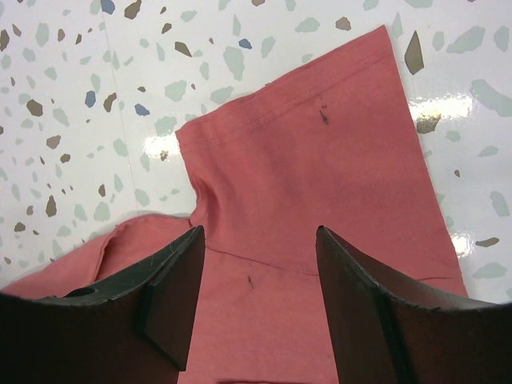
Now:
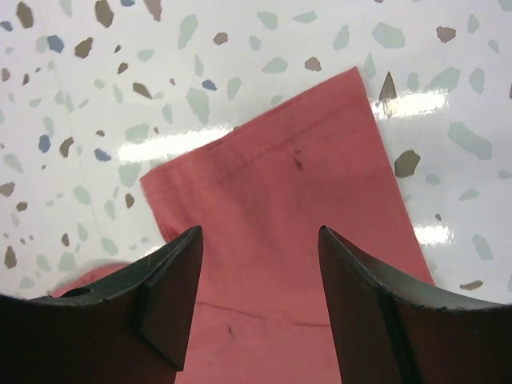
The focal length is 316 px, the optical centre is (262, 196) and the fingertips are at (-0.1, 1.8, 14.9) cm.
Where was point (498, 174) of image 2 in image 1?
out of view
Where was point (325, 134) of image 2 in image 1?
[351, 90]
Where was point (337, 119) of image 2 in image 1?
[364, 76]
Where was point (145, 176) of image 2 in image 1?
[180, 129]
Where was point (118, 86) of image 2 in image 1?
[161, 45]
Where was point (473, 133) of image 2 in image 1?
[495, 90]
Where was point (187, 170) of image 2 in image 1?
[220, 123]
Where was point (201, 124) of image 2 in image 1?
[235, 80]
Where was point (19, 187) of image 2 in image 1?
[64, 140]
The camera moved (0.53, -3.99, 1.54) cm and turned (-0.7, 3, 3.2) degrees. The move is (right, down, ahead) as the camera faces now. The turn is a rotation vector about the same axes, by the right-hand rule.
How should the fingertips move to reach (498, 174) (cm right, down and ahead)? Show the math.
In image 1: out of view, so can't triangulate
Estimated depth ≈ 19.5 cm
Right of the camera ≈ 14.8 cm
Down from the camera ≈ -1.4 cm
Offset = (right, down, depth) - fingertips = (14.8, -1.4, 19.5) - (-0.1, 1.8, 14.9) = (14.9, -3.2, 4.6) cm
Between the fingers? no
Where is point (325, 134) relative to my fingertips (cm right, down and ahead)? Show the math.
In image 1: (351, 90)
Lens distortion: small
Without the rotation = (351, 90) rotated by (0.7, -3, -3.2) degrees = (328, 83)
Disparity in y = 83 - 134 = -51 px
Pixels from centre = 83 - 196 = -113 px
Depth = (focal length · move down - pixels from centre · move ahead) / disparity = (316 · (-3.99) - (-113) · 1.54) / (-51) = (-1260.84 - (-174.02)) / (-51) = -1086.82 / (-51) = 21.3 cm
Right of the camera = (x - centre x) · depth / focal length = (325 - 262) · 21.3 / 316 = 4.2 cm
Down from the camera = (y - centre y) · depth / focal length = (134 - 196) · 21.3 / 316 = -4.2 cm
Offset = (right, down, depth) - fingertips = (4.2, -4.2, 21.3) - (-0.1, 1.8, 14.9) = (4.3, -6.0, 6.4) cm
Between the fingers? no
